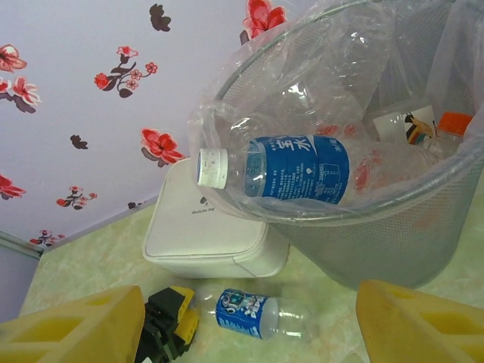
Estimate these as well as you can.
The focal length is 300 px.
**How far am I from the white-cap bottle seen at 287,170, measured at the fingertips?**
131 mm

